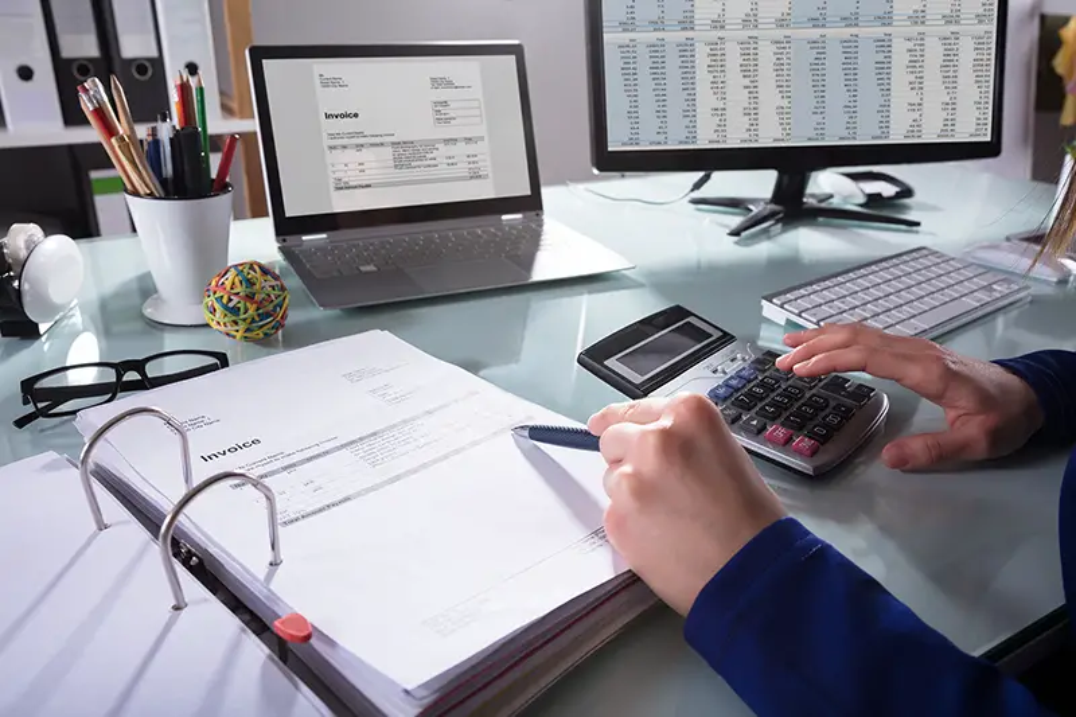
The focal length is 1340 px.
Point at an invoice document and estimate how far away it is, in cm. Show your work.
Pixel: (385, 498)
Edge pixels: (90, 409), (611, 579)
Span in the image = √((611 - 90)² + (579 - 409)²) = 548 px
Real span ≈ 30.6 cm
Distance from the camera = focal length · real span / span in the image = 1340 · 30.6 / 548 = 74.8 cm
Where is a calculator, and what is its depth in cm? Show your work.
Pixel: (743, 389)
Edge pixels: (605, 338), (869, 437)
Span in the image = √((869 - 605)² + (437 - 338)²) = 282 px
Real span ≈ 18.4 cm
Distance from the camera = focal length · real span / span in the image = 1340 · 18.4 / 282 = 87.4 cm
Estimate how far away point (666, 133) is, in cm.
123.2
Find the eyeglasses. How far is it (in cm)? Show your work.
Pixel: (109, 381)
Edge pixels: (23, 402), (225, 354)
Span in the image = √((225 - 23)² + (402 - 354)²) = 208 px
Real span ≈ 14.0 cm
Distance from the camera = focal length · real span / span in the image = 1340 · 14.0 / 208 = 90.2 cm
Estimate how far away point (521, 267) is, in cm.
113.5
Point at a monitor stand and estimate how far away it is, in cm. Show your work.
Pixel: (794, 206)
Edge pixels: (692, 201), (917, 222)
Span in the image = √((917 - 692)² + (222 - 201)²) = 226 px
Real span ≈ 22.5 cm
Distance from the camera = focal length · real span / span in the image = 1340 · 22.5 / 226 = 133.4 cm
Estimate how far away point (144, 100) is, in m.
1.716
